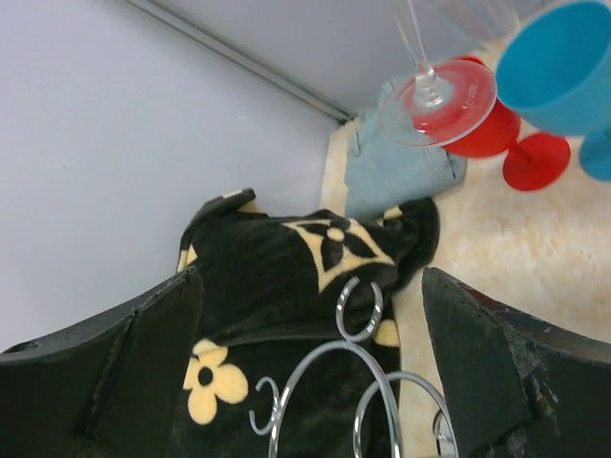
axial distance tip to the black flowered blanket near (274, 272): 7.4 inches
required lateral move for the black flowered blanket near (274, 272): Left
